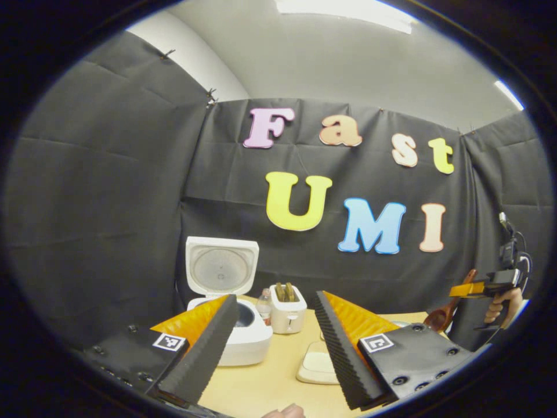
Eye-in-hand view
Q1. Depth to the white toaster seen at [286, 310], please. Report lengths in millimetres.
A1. Around 618 mm

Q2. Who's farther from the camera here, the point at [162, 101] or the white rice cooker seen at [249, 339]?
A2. The point at [162, 101]

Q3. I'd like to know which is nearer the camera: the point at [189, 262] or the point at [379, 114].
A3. The point at [189, 262]

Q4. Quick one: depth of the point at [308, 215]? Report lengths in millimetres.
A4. Around 989 mm

